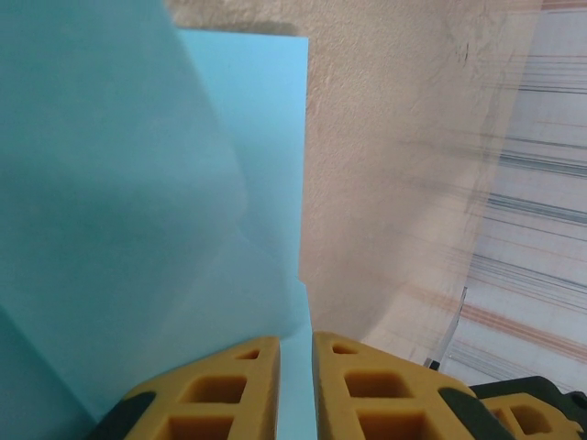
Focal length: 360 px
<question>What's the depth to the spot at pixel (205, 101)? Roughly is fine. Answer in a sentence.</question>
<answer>The estimated depth of the spot at pixel (205, 101) from the camera is 6 centimeters.</answer>
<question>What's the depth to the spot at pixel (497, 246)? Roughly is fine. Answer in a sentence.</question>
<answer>The estimated depth of the spot at pixel (497, 246) from the camera is 61 centimeters.</answer>
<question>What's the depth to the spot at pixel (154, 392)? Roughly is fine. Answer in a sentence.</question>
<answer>The estimated depth of the spot at pixel (154, 392) from the camera is 6 centimeters.</answer>
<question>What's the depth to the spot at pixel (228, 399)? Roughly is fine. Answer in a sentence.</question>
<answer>The estimated depth of the spot at pixel (228, 399) from the camera is 7 centimeters.</answer>
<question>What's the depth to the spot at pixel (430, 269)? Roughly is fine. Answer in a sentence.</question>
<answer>The estimated depth of the spot at pixel (430, 269) from the camera is 29 centimeters.</answer>
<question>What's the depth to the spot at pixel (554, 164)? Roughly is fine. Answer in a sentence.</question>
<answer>The estimated depth of the spot at pixel (554, 164) from the camera is 53 centimeters.</answer>
